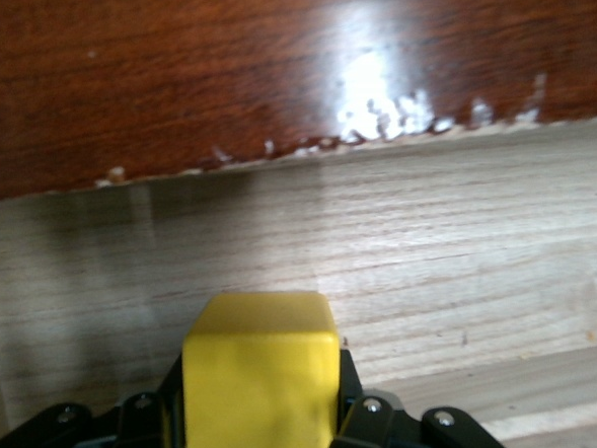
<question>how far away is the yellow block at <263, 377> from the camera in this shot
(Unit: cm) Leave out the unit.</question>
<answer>12.2</answer>
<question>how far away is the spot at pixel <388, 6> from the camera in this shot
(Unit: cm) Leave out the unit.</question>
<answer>7.4</answer>
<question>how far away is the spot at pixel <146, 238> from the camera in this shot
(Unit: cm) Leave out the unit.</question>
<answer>16.3</answer>
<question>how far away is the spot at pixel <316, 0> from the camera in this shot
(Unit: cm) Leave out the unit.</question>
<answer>7.3</answer>
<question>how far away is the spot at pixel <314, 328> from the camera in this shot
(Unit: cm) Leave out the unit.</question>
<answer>12.6</answer>
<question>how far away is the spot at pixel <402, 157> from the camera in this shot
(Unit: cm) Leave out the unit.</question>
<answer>17.3</answer>
